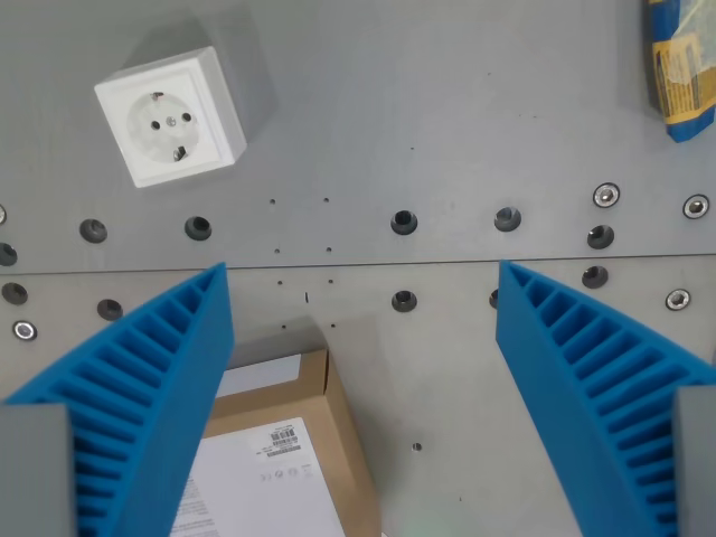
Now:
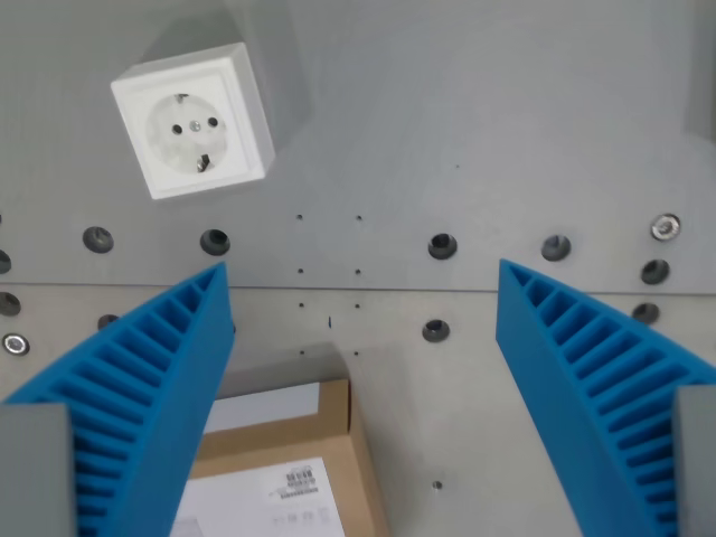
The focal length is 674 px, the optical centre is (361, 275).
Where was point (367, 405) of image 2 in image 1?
[346, 374]
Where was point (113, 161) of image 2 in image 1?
[103, 158]
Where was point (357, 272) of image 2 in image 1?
[328, 250]
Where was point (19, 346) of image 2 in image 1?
[28, 332]
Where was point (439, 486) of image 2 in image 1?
[419, 447]
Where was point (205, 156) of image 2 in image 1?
[181, 147]
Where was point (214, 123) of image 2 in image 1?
[187, 118]
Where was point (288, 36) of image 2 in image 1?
[251, 38]
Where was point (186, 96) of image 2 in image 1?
[161, 95]
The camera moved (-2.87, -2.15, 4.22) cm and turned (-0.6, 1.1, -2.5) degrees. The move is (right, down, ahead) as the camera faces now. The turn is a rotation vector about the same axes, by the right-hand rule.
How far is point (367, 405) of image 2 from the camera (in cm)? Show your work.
Match in image 1: (346, 374)
Lens distortion: small
With the camera's turn undone = (346, 374) rotated by (0.6, -1.1, 2.5) degrees = (329, 366)
Disparity in y = 366 - 405 = -39 px
Pixels from centre = 366 - 275 = 91 px
Depth = (focal length * move down - pixels from centre * move ahead) / disparity = (674 * (-2.15) - 91 * 4.22) / (-39) = (-1449.1 - 384.02) / (-39) = -1833.12 / (-39) = 47.0 cm
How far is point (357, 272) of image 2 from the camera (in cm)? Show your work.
Match in image 1: (328, 250)
Lens distortion: small
With the camera's turn undone = (328, 250) rotated by (0.6, -1.1, 2.5) degrees = (316, 241)
Disparity in x = 316 - 357 = -41 px
Pixels from centre = 316 - 361 = -45 px
Depth = (focal length * move right - pixels from centre * move ahead) / disparity = (674 * (-2.87) - (-45) * 4.22) / (-41) = (-1934.38 - (-189.9)) / (-41) = -1744.48 / (-41) = 42.5 cm
